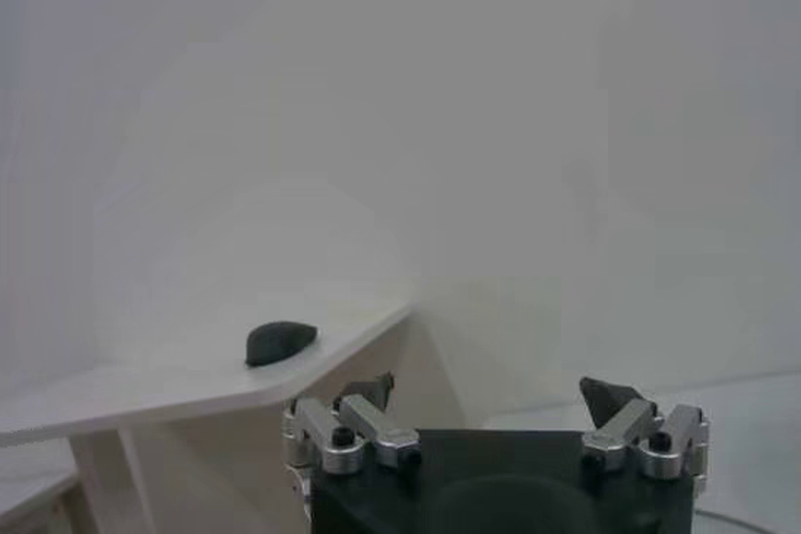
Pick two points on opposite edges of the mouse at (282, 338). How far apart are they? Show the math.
Real size ≈ 8.4 cm
Endpoints: (248, 350), (316, 328)
Size in the image = sqrt((316 - 248)^2 + (350 - 328)^2) = 71 px
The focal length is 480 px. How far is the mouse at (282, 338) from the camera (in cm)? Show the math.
Depth = focal length * real size / size in the image = 480 * 8.4 / 71 = 56.8 cm
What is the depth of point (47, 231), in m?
0.853
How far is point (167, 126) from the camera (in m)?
0.769
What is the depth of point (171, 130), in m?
0.769
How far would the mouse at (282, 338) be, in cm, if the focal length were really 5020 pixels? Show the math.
Depth = focal length * real size / size in the image = 5020 * 8.4 / 71 = 593.9 cm
